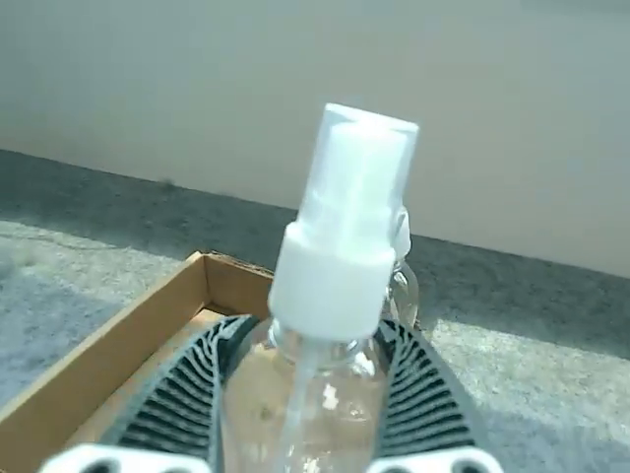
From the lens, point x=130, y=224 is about 14.8 in away.
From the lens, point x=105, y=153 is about 17.5 in away.
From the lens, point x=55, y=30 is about 15.4 in away.
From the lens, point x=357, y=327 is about 3.7 in away.
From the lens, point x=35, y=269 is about 12.4 in away.
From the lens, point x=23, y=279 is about 12.1 in away.
